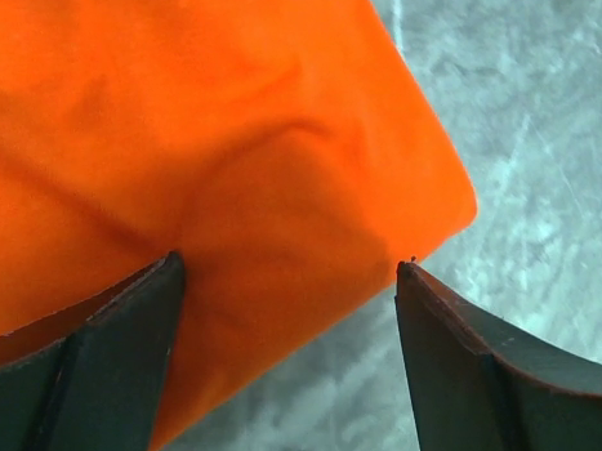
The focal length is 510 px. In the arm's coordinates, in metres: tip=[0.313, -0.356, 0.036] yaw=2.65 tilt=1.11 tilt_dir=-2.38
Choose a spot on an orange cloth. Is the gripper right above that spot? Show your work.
Orange cloth: pixel (137, 79)
Where the gripper would land: (271, 270)
Error right in the picture ≈ -0.043 m
Error up in the picture ≈ 0.053 m
Picture right, in the arm's axes = (cos(yaw), sin(yaw)) = (cos(2.65), sin(2.65)) = (-0.882, 0.472)
Picture up, in the arm's axes = (-sin(yaw), cos(yaw)) = (-0.472, -0.882)
Move = error right * picture right + error up * picture up = -0.043 * (-0.882, 0.472) + 0.053 * (-0.472, -0.882) = (0.013, -0.067) m
New position = tip + move = (0.313, -0.356) + (0.013, -0.067) = (0.326, -0.423) m
Distance to move = sqrt(0.013^2 + (-0.067)^2) = 0.068 m
Lined up (within 0.02 m)? 0.068 >= 0.02, so no
